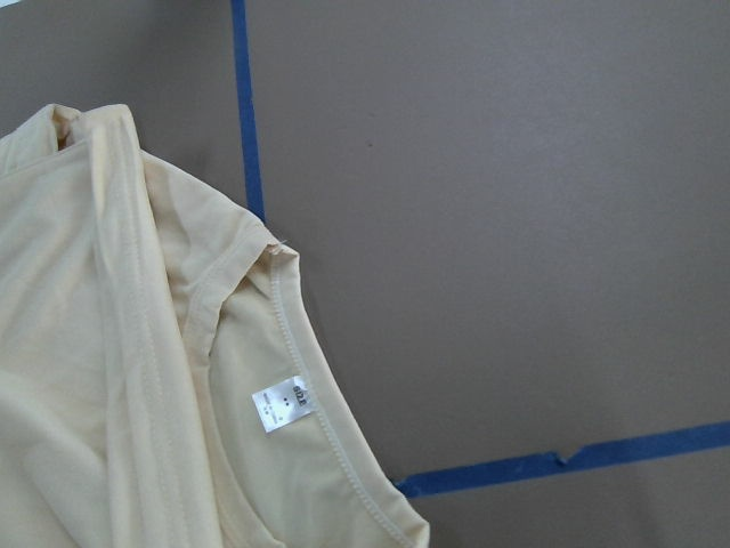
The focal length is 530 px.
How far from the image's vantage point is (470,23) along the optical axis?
324 mm

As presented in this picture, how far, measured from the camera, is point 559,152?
28.4cm

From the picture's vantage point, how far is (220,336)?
0.962 ft

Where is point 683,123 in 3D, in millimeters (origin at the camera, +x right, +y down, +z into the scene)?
(166, -78, 275)

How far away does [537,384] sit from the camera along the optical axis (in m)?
0.248

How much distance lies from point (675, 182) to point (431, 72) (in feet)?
0.487

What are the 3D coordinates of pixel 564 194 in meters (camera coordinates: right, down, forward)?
(0.104, -0.041, 0.276)

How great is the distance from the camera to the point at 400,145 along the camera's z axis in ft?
1.005

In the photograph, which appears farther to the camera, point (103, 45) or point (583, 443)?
point (103, 45)

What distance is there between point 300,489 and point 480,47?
26.6 cm

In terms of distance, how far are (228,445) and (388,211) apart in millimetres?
150

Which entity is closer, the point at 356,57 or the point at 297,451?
the point at 297,451

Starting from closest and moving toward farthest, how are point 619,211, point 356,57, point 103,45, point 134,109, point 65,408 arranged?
point 619,211
point 65,408
point 356,57
point 134,109
point 103,45

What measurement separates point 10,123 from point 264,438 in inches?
12.09

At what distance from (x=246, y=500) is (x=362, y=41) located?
27.6 cm

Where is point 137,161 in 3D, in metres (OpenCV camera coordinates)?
(-0.140, -0.068, 0.324)

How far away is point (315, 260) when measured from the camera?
0.968 feet

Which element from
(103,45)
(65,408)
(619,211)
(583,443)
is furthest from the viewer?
(103,45)

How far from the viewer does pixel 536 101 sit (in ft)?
0.976

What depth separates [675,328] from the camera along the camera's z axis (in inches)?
9.60

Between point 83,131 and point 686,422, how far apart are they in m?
0.370

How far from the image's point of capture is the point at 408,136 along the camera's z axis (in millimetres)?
307

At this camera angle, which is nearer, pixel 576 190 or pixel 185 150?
pixel 576 190
